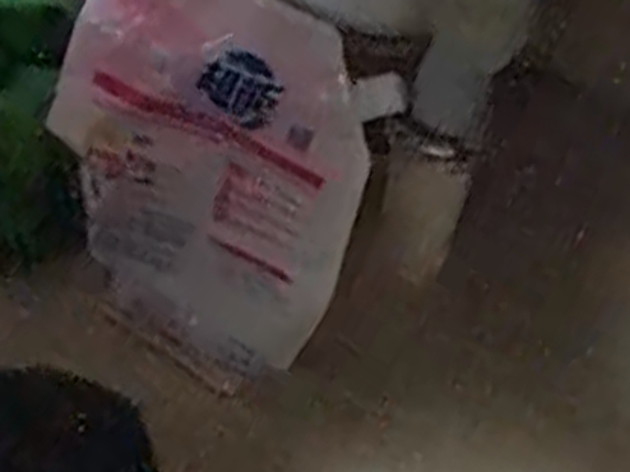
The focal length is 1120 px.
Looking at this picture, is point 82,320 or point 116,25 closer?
point 116,25

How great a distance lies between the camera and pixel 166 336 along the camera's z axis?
722 millimetres

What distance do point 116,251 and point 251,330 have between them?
0.323 feet

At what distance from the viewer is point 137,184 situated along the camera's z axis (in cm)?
67.6

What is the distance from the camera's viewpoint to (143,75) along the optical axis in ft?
2.126

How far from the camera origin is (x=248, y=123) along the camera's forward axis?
63.2 centimetres

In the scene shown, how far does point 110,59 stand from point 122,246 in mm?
122

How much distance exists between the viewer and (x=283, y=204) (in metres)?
0.643

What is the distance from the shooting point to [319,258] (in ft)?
2.138

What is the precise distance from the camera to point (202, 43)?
0.614 metres

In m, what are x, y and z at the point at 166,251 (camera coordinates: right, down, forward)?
(-0.093, 0.009, 0.697)

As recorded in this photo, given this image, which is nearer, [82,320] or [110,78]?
[110,78]

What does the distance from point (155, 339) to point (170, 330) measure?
14 mm

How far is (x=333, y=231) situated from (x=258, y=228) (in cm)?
4.9

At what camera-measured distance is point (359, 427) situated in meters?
0.718

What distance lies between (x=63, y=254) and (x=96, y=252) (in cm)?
2.4

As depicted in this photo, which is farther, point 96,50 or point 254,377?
point 254,377

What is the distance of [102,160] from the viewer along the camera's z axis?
679mm

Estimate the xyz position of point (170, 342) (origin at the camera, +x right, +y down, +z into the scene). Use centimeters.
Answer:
(-9.3, 6.9, 72.7)

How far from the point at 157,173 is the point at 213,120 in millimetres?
54

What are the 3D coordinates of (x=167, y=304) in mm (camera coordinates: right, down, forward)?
(-94, 43, 713)
